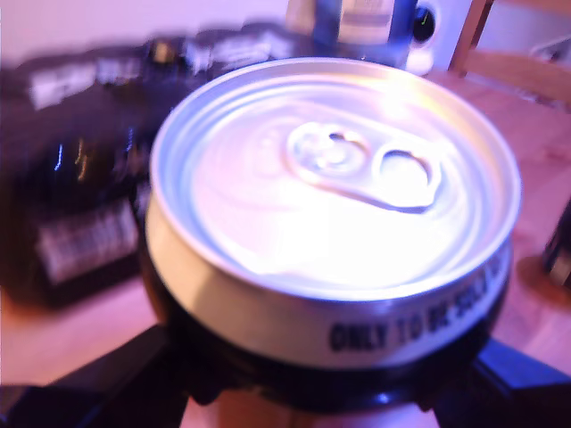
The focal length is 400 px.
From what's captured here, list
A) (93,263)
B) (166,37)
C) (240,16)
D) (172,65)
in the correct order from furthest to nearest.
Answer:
(240,16) → (166,37) → (172,65) → (93,263)

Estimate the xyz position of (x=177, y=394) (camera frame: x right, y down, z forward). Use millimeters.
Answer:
(-30, 46, 107)

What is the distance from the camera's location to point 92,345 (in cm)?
28.7

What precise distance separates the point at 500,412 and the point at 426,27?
2.364ft

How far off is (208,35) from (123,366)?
48.0cm

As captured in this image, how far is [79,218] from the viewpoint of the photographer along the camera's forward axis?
28.1 cm

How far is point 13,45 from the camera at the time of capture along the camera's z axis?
0.433m

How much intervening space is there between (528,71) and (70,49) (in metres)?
0.736

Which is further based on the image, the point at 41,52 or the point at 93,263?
the point at 41,52

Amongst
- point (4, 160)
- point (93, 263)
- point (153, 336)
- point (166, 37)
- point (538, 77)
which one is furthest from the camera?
point (538, 77)

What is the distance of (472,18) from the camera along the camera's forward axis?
783 mm

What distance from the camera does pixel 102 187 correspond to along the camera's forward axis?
281 millimetres

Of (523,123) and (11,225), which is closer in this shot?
(11,225)

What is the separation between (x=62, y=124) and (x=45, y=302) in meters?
0.130

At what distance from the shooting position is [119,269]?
1.044 feet

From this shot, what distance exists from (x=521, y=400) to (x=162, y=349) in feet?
0.251

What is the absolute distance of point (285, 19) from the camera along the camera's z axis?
63.1 cm

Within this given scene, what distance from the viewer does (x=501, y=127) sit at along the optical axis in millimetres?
575

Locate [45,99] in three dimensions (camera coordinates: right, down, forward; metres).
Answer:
(-0.200, -0.097, 0.329)

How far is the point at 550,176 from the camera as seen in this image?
0.470m

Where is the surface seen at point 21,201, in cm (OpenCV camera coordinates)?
(-16.9, -1.1, 25.4)

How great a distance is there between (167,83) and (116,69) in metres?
0.073

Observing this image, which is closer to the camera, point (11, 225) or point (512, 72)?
point (11, 225)
